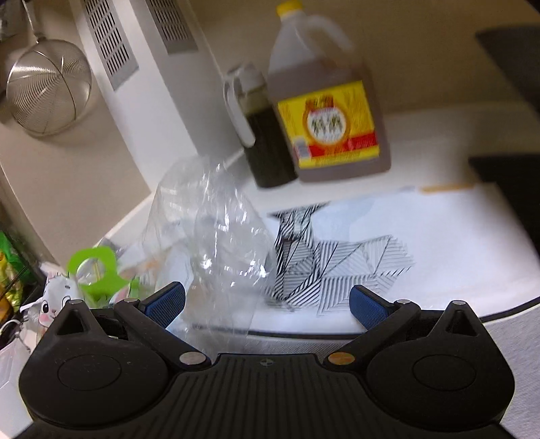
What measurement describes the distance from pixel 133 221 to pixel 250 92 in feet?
0.943

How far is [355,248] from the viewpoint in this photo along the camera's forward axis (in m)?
0.193

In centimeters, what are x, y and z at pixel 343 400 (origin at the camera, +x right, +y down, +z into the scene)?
(1.5, 3.6, 4.3)

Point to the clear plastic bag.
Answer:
[219,243]

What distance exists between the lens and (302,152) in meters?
0.330

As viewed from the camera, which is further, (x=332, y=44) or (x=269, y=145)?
(x=269, y=145)

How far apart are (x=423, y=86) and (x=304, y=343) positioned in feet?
1.289

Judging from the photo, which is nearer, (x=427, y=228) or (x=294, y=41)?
(x=427, y=228)

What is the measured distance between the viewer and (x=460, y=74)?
0.258 metres

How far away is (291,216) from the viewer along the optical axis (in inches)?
10.16

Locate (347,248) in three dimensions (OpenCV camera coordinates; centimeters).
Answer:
(6.2, 1.7, 19.6)

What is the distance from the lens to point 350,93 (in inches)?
10.31

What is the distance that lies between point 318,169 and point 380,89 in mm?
174

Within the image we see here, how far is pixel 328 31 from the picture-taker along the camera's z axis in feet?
0.805

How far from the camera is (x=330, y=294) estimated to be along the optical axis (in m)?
0.170

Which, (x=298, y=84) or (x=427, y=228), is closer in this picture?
(x=427, y=228)

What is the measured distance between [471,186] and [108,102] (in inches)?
20.86

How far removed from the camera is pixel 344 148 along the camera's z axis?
304 mm
